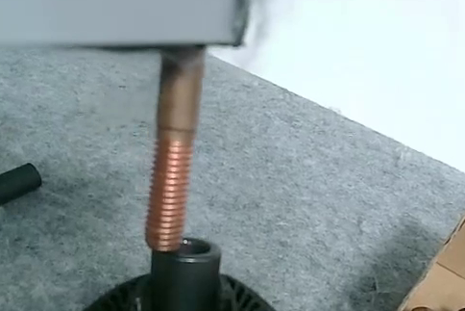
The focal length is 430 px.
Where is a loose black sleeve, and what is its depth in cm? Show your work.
Location: (11, 185)
Opposite edges: (5, 171), (16, 198)
Apparent size = sqrt((16 - 5)^2 + (198 - 171)^2) = 29 px
Actual size: about 1.9 cm
Depth = focal length * actual size / apparent size = 430 * 1.9 / 29 = 28.2 cm
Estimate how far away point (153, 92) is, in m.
0.432
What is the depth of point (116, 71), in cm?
45.3
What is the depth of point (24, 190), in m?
0.285
